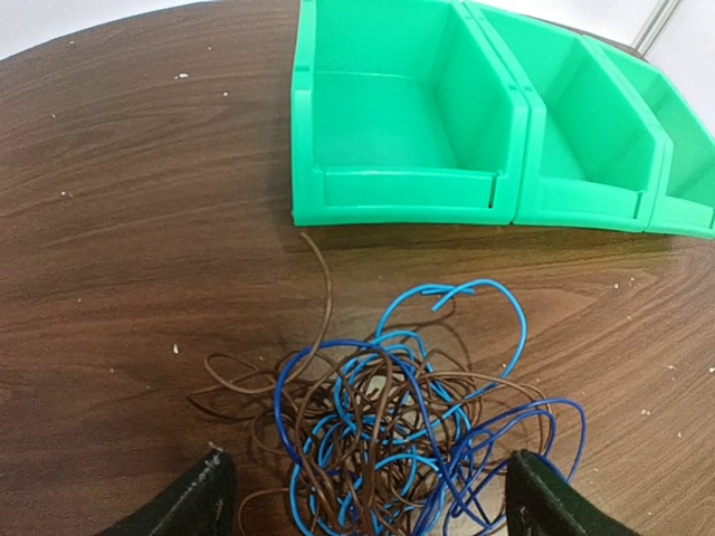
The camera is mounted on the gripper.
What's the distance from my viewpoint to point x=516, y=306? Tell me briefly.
Maybe 8.2 in.
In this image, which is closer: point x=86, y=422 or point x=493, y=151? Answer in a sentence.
Point x=86, y=422 is closer.
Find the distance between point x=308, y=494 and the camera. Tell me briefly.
5.8 in, roughly.
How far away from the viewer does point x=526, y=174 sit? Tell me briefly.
Roughly 7.3 in from the viewpoint.
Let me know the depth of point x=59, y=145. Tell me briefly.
Around 8.5 in.
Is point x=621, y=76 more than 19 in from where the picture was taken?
no
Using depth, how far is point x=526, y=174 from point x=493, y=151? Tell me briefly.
~0.9 in
